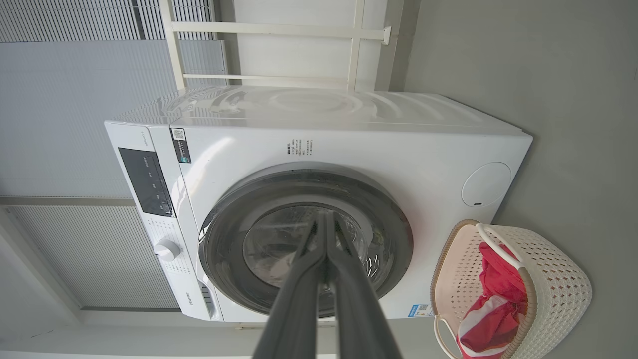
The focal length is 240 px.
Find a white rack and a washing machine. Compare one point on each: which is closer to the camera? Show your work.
White rack: pixel (353, 33), depth ≈ 95.1 cm
Washing machine: pixel (244, 157), depth ≈ 42.7 cm
Comparison: 42.7 < 95.1
Closer: washing machine
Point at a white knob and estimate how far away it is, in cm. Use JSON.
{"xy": [167, 251], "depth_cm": 54.4}
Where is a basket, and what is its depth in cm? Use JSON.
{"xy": [555, 279], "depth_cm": 32.7}
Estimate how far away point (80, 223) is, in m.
1.315
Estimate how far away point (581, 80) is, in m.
0.346
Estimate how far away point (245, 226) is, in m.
0.489
